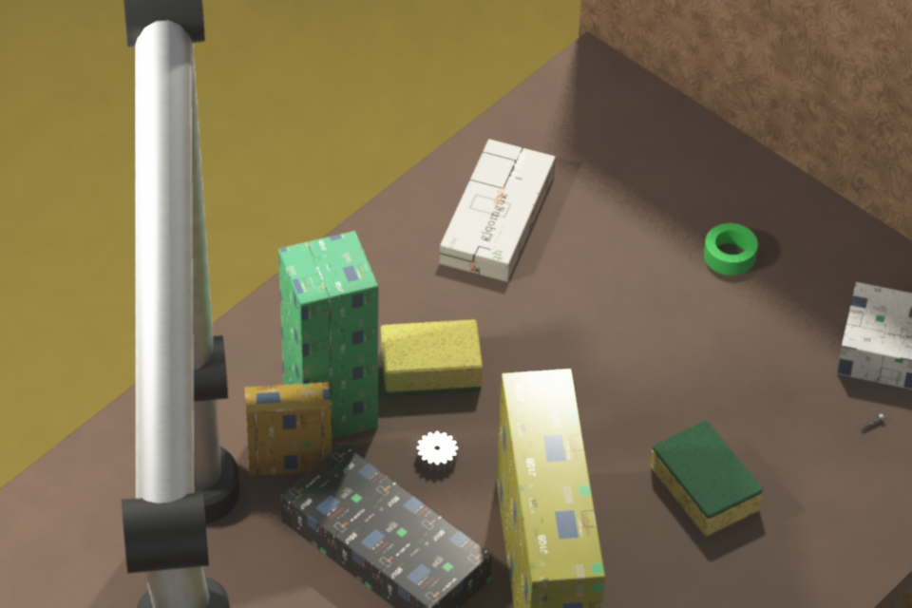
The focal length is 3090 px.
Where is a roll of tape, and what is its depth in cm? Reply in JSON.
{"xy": [729, 260], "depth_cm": 297.8}
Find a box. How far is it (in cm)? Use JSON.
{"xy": [384, 535], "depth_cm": 273.3}
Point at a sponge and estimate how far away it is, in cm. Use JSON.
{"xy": [706, 478], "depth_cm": 279.0}
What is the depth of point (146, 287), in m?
2.336
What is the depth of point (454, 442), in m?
2.834
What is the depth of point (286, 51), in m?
4.125
